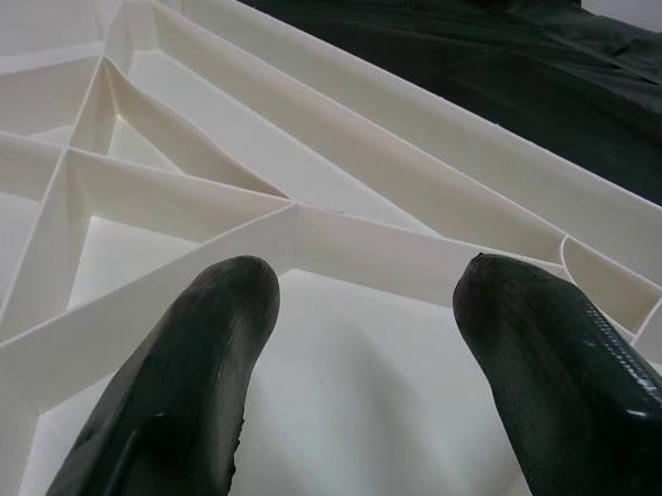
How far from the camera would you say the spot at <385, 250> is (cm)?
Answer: 16.6
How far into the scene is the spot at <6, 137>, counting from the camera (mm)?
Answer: 167
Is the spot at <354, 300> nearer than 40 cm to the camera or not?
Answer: yes
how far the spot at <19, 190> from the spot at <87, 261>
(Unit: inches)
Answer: 1.9
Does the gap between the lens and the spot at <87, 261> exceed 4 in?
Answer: yes
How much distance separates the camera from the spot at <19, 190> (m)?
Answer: 0.180
